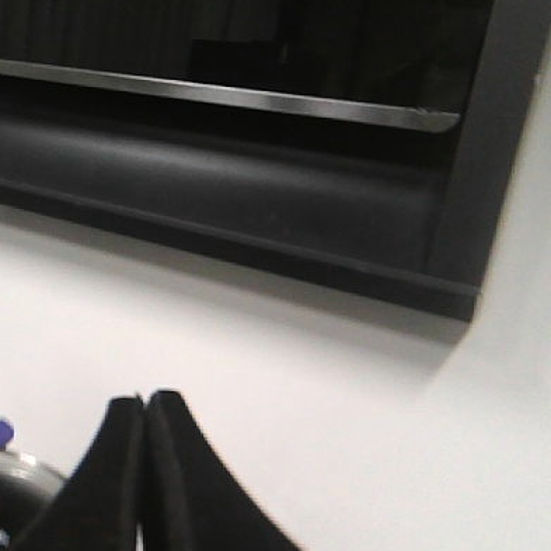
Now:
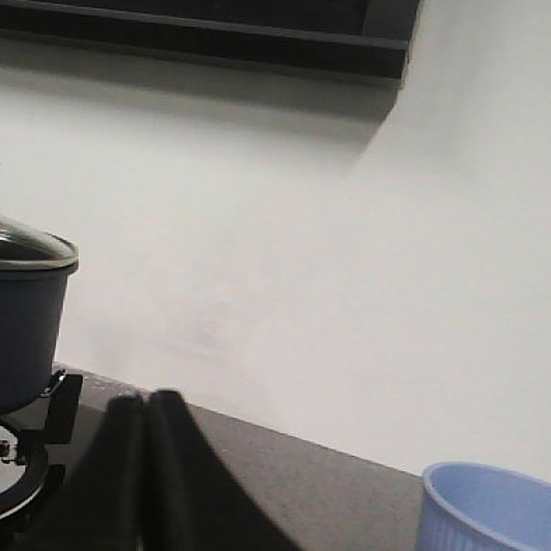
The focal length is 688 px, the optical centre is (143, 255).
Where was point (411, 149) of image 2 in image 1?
[489, 382]
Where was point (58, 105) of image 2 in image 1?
[111, 285]
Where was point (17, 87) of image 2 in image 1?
[73, 262]
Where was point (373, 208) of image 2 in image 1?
[444, 441]
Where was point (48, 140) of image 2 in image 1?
[100, 319]
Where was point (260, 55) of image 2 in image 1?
[314, 276]
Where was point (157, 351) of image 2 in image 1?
out of view
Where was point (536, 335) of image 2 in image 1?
out of view
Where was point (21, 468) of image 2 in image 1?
out of view
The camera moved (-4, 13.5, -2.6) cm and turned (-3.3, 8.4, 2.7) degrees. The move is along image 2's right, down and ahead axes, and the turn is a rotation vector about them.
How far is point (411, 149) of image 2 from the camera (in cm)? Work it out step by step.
In image 1: (489, 382)
Lens distortion: small
With the camera's turn undone = (489, 382) rotated by (3.3, -8.4, -2.7) degrees = (373, 322)
Shift in y = 322 - 149 = 173 px
Pixels from centre = 322 - 255 = 67 px
Depth = (focal length * move down - pixels from centre * move ahead) / shift = (688 * 13.5 - 67 * (-2.6)) / 173 = (9288 - (-174.2)) / 173 = 9462.2 / 173 = 54.7 cm
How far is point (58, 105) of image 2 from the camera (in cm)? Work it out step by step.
In image 1: (111, 285)
Lens distortion: small
With the camera's turn undone = (111, 285) rotated by (3.3, -8.4, -2.7) degrees = (9, 249)
Shift in y = 249 - 105 = 144 px
Pixels from centre = 249 - 255 = -6 px
Depth = (focal length * move down - pixels from centre * move ahead) / shift = (688 * 13.5 - (-6) * (-2.6)) / 144 = (9288 - 15.6) / 144 = 9272.4 / 144 = 64.4 cm
